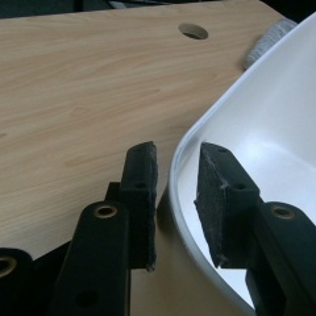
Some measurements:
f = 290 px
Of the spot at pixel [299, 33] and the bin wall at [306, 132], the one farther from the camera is the bin wall at [306, 132].
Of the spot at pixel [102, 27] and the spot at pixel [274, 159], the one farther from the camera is the spot at pixel [102, 27].
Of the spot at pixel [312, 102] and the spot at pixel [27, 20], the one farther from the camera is the spot at pixel [27, 20].
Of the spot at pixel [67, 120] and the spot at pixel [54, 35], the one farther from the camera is the spot at pixel [54, 35].
